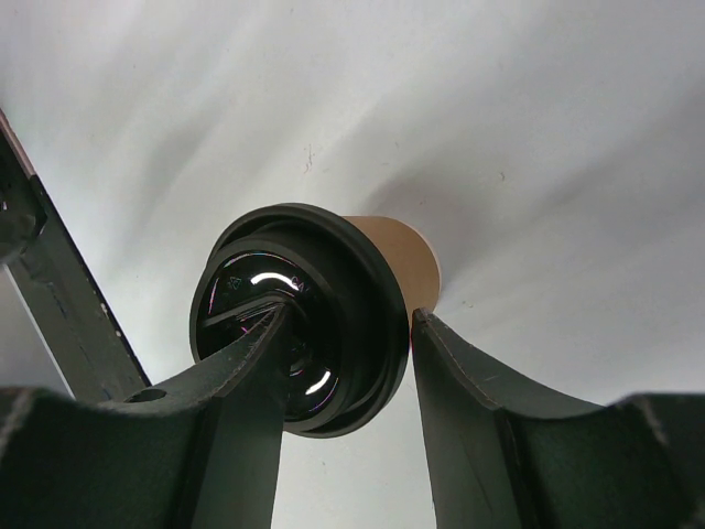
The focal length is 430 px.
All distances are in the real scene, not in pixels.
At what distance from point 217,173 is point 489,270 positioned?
0.19 m

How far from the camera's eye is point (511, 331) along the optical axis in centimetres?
21.2

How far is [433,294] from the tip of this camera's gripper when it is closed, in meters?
0.08

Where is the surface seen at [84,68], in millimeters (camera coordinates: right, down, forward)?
(-216, -157, 337)

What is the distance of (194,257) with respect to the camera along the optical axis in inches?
12.41

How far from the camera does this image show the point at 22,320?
1.542ft

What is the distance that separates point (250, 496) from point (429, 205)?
0.17 m

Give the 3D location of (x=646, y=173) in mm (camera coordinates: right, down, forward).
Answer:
(117, -38, 173)

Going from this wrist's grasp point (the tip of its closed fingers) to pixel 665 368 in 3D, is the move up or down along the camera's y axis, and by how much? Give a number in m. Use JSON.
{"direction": "down", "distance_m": 0.027}

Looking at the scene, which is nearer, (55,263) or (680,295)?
(680,295)

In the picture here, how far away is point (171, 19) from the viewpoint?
0.28 m

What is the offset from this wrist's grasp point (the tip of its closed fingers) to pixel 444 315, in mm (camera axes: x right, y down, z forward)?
(47, 9, 78)

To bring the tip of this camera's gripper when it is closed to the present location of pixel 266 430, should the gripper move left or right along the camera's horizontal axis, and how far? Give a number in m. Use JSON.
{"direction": "left", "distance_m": 0.020}

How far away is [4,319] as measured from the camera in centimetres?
49.5

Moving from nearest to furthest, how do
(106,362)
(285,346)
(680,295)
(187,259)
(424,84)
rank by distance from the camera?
1. (285,346)
2. (680,295)
3. (424,84)
4. (187,259)
5. (106,362)

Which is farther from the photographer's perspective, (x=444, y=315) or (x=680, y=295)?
(x=444, y=315)

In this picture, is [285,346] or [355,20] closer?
[285,346]

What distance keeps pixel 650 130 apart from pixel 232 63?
0.746 ft

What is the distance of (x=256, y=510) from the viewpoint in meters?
0.09

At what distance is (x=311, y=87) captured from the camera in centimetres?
24.1

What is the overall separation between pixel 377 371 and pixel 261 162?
0.567 ft

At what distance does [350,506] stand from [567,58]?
28.6 cm

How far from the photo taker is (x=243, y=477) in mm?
81

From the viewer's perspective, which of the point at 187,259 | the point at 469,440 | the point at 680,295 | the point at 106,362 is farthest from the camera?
the point at 106,362

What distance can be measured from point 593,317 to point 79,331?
1.432 ft

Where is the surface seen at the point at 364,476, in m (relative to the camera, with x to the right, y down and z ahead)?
(0.004, 0.135, 0.276)

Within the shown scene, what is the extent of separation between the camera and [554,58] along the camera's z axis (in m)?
0.18
